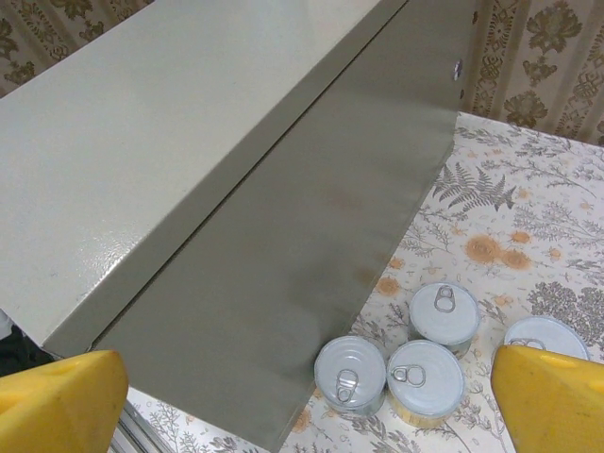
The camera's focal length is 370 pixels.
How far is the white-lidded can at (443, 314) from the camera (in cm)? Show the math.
Real span ≈ 7.3 cm
Opposite edges: (411, 301), (476, 329)
Span in pixels = √((476 − 411)² + (329 − 301)²) = 71 px
Distance = focal length × real span / span in pixels = 370 × 7.3 / 71 = 38.0 cm
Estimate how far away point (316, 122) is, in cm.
23.3
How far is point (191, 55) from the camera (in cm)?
24.9
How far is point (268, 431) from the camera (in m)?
0.357
